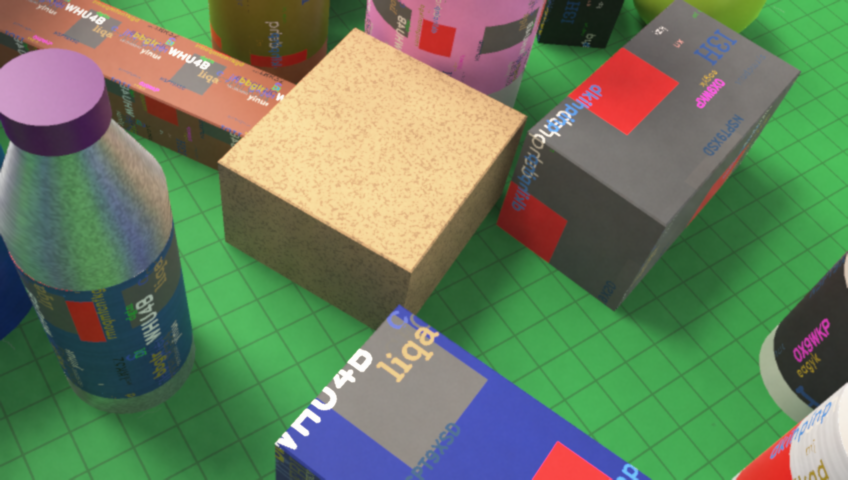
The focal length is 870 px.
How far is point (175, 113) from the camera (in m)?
0.42
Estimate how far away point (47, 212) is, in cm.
26.1
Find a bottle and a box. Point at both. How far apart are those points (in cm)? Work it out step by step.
Bottle: at (92, 235), depth ≈ 26.8 cm
Box: at (641, 149), depth ≈ 38.9 cm
Gap across the image ≈ 20.3 cm
Depth gap = 38.9 - 26.8 = 12.1 cm
Straight-line distance = √(gap across the image² + depth gap²) = √(20.3² + 12.1²) = 23.6 cm
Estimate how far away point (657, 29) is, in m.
0.44
